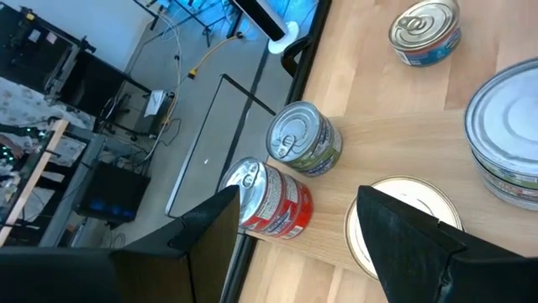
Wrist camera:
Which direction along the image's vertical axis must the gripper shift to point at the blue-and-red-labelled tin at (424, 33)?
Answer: up
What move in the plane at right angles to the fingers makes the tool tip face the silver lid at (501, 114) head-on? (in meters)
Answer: 0.150m right; 0.017m up
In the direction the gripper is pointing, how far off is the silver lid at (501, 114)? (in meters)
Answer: 0.091m
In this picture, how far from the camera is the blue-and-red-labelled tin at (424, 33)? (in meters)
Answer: 0.355m
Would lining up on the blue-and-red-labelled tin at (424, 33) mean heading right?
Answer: yes
